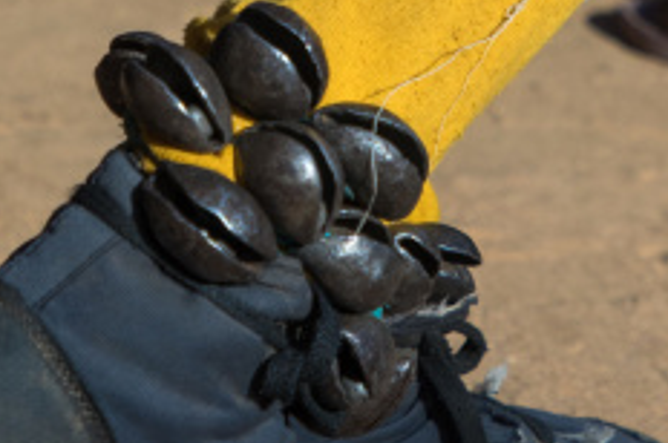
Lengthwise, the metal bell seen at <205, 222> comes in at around 5.1 centimetres.
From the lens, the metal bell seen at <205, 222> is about 107.8 centimetres away.
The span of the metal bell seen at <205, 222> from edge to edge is 3.5 centimetres.
